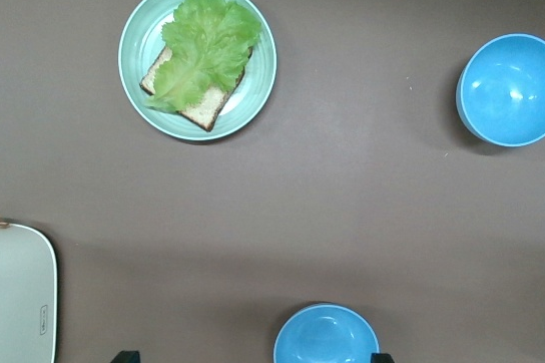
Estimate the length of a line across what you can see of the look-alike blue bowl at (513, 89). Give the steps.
Actual size ≈ 13.2 cm
Opposite edges: (512, 34), (512, 145)
Size in pixels = 145 − 34 = 111 px
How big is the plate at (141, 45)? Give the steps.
Actual size ≈ 19.5 cm
Opposite edges: (140, 3), (254, 116)
Size in pixels = √((254 − 140)² + (116 − 3)²) = 161 px
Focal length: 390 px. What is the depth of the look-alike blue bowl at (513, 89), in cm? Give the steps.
Depth = focal length × actual size ÷ size in pixels = 390 × 13.2 ÷ 111 = 46.4 cm
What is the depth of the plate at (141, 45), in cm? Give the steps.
Depth = focal length × actual size ÷ size in pixels = 390 × 19.5 ÷ 161 = 47.2 cm
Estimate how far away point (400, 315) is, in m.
0.541
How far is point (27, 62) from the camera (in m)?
0.501
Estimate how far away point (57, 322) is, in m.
0.535
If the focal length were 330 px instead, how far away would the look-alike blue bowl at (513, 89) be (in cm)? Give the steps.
Depth = focal length × actual size ÷ size in pixels = 330 × 13.2 ÷ 111 = 39.2 cm
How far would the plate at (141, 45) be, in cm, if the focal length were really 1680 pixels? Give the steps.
Depth = focal length × actual size ÷ size in pixels = 1680 × 19.5 ÷ 161 = 203.5 cm
